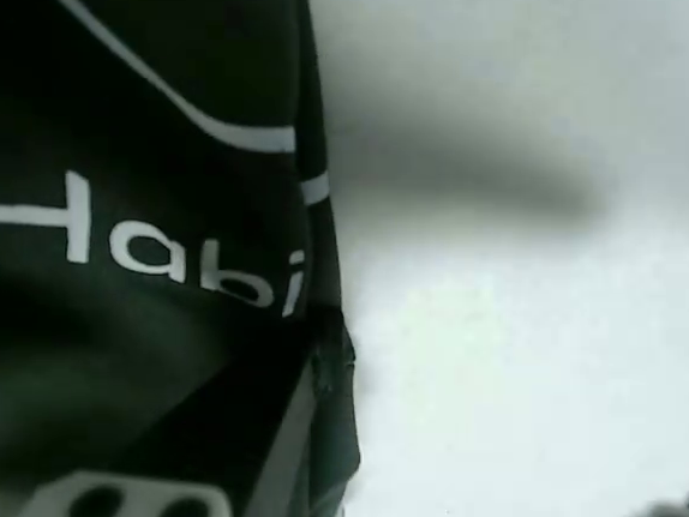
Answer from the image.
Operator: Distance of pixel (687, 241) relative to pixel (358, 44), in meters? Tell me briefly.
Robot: Pixel (358, 44) and pixel (687, 241) are 0.09 m apart.
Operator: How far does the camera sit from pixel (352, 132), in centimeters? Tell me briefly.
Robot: From the lens, pixel (352, 132) is about 10 cm away.
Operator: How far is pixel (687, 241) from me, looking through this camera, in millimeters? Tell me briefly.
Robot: The z-distance from the camera to pixel (687, 241) is 123 mm.
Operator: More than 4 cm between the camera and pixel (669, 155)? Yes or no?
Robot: yes
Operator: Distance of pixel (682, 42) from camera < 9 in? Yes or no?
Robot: yes
